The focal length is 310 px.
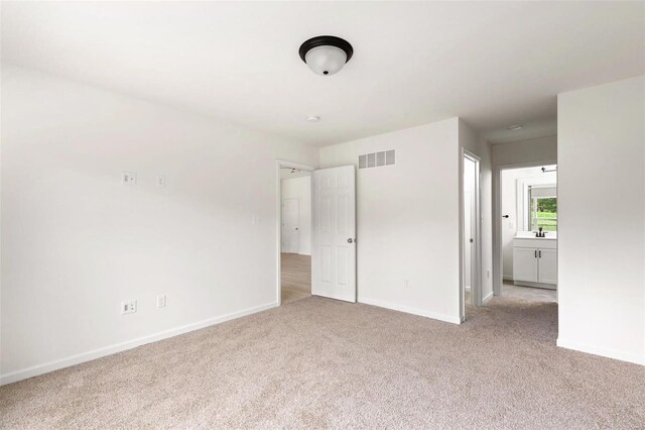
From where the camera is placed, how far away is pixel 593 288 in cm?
274

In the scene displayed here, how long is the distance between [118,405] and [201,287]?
1.51m

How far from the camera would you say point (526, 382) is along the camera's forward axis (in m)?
2.25

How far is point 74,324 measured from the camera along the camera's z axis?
8.43 feet

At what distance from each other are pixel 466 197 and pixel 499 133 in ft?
3.79

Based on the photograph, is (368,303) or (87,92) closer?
(87,92)

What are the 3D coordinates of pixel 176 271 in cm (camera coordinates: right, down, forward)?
(-155, 59, 325)

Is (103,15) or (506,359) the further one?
(506,359)

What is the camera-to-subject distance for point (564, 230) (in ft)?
9.46

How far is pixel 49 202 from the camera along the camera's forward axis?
2459 millimetres

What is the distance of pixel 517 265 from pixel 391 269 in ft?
9.85

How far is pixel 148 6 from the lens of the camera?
66.4 inches

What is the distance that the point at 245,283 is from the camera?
3.90 metres

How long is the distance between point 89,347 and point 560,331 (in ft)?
14.1

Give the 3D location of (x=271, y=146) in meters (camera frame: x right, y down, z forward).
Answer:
(-0.71, -0.95, 4.24)

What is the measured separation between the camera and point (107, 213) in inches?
109

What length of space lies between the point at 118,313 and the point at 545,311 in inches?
196

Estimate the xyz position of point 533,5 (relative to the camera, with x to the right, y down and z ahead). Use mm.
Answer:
(1167, -1155, 1687)

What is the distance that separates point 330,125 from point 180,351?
9.65ft

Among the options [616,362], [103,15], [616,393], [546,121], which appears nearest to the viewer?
[103,15]

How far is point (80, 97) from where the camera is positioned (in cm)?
262

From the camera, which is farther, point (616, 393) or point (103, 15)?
point (616, 393)

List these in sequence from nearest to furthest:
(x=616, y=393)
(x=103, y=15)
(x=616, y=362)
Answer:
(x=103, y=15) < (x=616, y=393) < (x=616, y=362)
